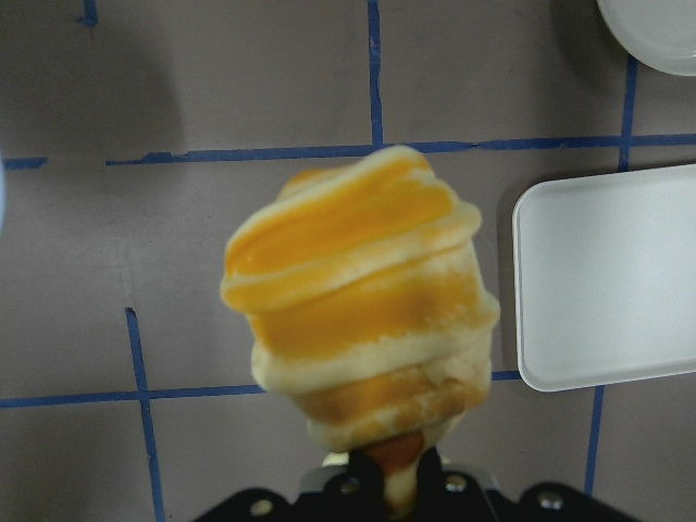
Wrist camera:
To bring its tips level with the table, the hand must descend 0.34 m.
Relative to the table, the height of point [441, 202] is 0.36 m.
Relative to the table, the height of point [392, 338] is 0.37 m.
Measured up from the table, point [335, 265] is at 0.37 m.
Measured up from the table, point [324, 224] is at 0.36 m.
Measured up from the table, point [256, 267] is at 0.36 m.
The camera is 0.48 m above the table.
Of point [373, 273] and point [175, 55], point [175, 55] is lower.
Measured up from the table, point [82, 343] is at 0.00 m.
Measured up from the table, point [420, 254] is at 0.37 m.
